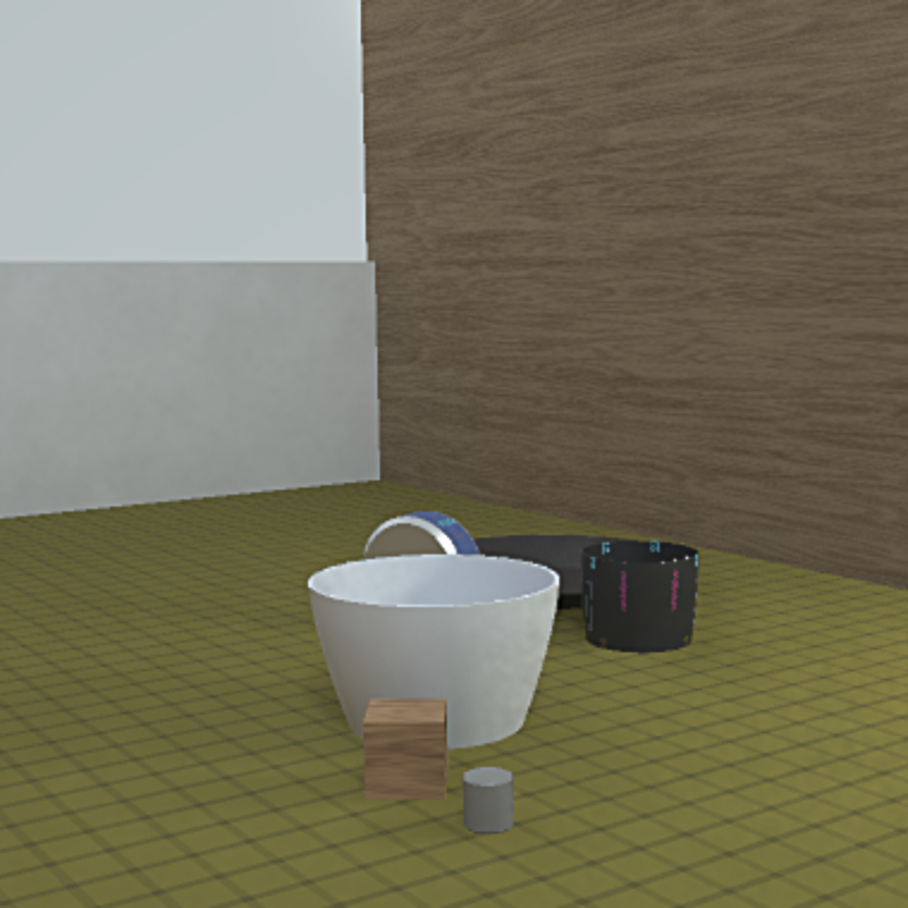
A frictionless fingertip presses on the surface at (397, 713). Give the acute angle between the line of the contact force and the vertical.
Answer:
2 deg
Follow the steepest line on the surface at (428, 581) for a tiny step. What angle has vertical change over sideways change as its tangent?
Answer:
81 deg
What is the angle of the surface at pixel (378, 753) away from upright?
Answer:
0 deg
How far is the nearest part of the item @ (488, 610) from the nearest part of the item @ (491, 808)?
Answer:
8.7 cm
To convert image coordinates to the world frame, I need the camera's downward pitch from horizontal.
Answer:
7 deg
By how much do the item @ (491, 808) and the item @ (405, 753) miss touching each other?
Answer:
2.8 cm
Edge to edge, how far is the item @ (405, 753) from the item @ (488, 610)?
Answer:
2.1 cm
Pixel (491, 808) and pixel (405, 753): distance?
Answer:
6.2 cm
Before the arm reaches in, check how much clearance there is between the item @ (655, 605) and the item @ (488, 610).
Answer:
11.7 cm
